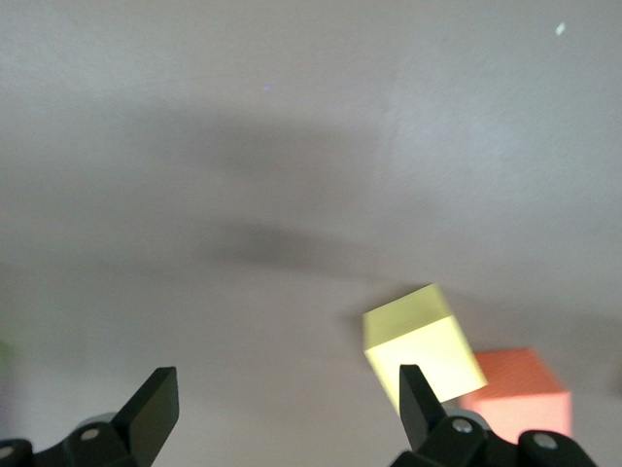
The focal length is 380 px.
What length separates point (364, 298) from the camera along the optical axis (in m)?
0.320

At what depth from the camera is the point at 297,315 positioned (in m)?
0.331

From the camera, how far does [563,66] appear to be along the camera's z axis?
10.21 inches

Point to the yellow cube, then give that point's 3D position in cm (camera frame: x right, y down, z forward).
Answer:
(420, 344), at (7.6, 7.7, 26.5)

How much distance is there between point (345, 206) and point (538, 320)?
0.186 metres

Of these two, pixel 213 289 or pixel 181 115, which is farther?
pixel 213 289

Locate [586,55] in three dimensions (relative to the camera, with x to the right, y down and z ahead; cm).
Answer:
(18.8, -12.3, 25.6)

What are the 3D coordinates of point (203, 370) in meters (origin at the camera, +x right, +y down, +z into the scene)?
(-0.104, 0.128, 0.356)

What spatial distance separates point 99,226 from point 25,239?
0.077m

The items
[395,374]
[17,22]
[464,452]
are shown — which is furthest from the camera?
[17,22]

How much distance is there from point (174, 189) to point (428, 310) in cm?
22.5

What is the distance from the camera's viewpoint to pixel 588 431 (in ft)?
1.077

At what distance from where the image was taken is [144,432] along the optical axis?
119 mm

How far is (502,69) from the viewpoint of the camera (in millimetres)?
264

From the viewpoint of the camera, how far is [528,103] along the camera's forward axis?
0.878ft

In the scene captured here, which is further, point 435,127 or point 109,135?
point 109,135

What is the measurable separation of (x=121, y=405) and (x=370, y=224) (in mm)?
310

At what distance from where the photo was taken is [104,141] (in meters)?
0.311
